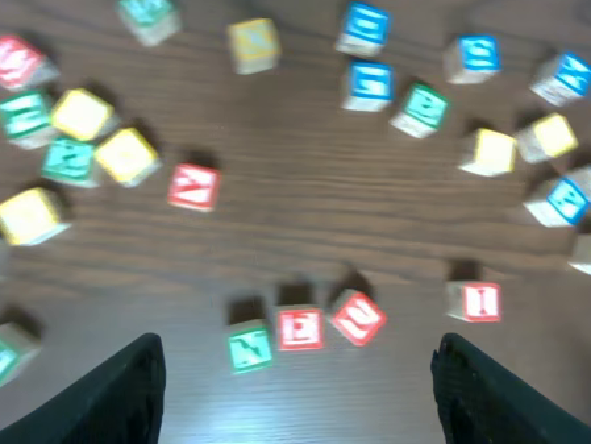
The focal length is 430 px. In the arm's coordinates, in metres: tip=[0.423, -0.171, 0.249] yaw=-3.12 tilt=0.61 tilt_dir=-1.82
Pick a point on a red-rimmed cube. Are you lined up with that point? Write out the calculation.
Red-rimmed cube: at (359, 318)
Where the gripper would land, going straight down: (238, 287)
Gap right in the image ≈ 0.091 m
Gap up in the image ≈ -0.021 m
Image right, in the arm's axes = (cos(yaw), sin(yaw)) = (cos(-3.12), sin(-3.12)) = (-1.000, -0.022)
Image up, in the arm's axes = (-sin(yaw), cos(yaw)) = (0.022, -1.000)
Move = gap right × image right + gap up × image up = 0.091 × (-1.000, -0.022) + (-0.021) × (0.022, -1.000) = (-0.091, 0.019) m
Target = tip + move = (0.423, -0.171) + (-0.091, 0.019) = (0.332, -0.152) m
Distance to move = √((-0.091)² + 0.019²) = 0.093 m
Lined up (within 0.02 m)? 0.093 ≥ 0.02, so no
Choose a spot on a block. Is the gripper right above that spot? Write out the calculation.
Block: at (362, 41)
Where the gripper would land, going straight down: (238, 287)
Gap right in the image ≈ 0.094 m
Gap up in the image ≈ 0.200 m
Image right, in the arm's axes = (cos(yaw), sin(yaw)) = (cos(-3.12), sin(-3.12)) = (-1.000, -0.022)
Image up, in the arm's axes = (-sin(yaw), cos(yaw)) = (0.022, -1.000)
Move = gap right × image right + gap up × image up = 0.094 × (-1.000, -0.022) + 0.200 × (0.022, -1.000) = (-0.090, -0.202) m
Target = tip + move = (0.423, -0.171) + (-0.090, -0.202) = (0.333, -0.373) m
Distance to move = √((-0.090)² + (-0.202)²) = 0.221 m
Lined up (within 0.02 m)? 0.221 ≥ 0.02, so no
